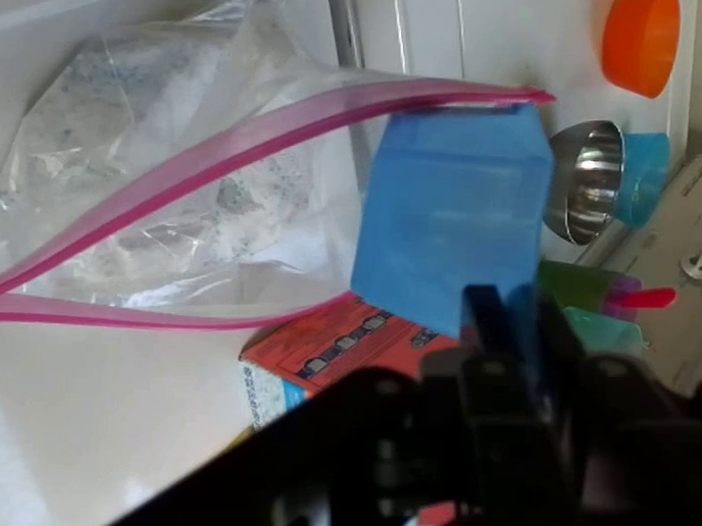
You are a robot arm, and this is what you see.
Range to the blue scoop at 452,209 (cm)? That's 18.2cm.
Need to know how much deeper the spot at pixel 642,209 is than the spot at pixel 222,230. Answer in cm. Estimated 46.4cm.
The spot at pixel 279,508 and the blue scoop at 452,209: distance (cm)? Around 10.4cm, point to point.
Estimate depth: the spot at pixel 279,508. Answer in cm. Its depth is about 9.4cm.
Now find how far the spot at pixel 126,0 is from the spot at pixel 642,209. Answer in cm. That's roughly 69.6cm.
